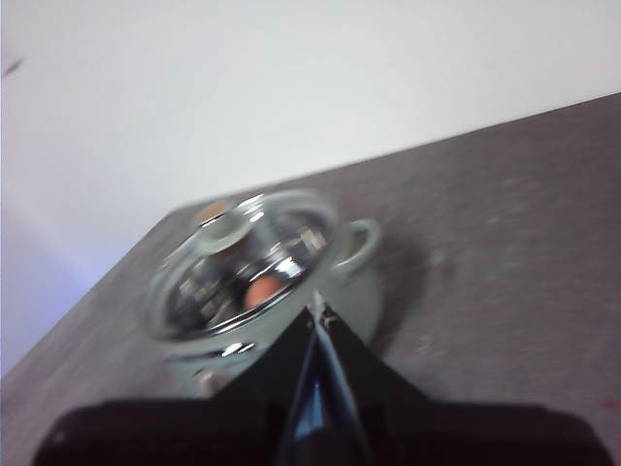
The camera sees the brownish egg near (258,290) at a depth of 49.2 cm.
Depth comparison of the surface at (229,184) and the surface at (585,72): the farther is the surface at (229,184).
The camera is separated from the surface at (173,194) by 110.3 cm.
